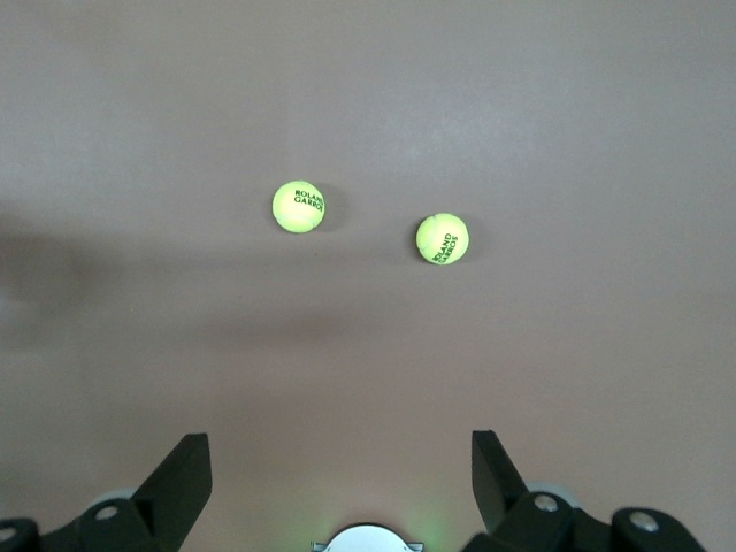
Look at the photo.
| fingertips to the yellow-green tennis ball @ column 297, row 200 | 438 millimeters. |
